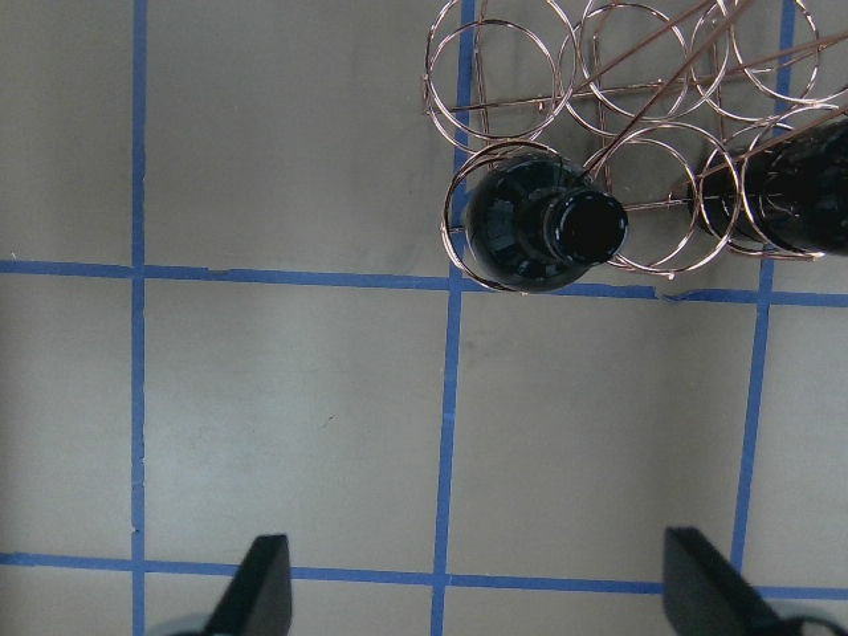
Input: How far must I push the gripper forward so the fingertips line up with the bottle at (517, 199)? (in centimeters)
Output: Around 14.5 centimeters to go.
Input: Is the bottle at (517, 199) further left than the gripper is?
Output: no
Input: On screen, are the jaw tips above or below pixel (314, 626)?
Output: The jaw tips appear above pixel (314, 626) in the picture.
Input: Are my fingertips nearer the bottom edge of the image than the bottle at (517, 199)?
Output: Yes.
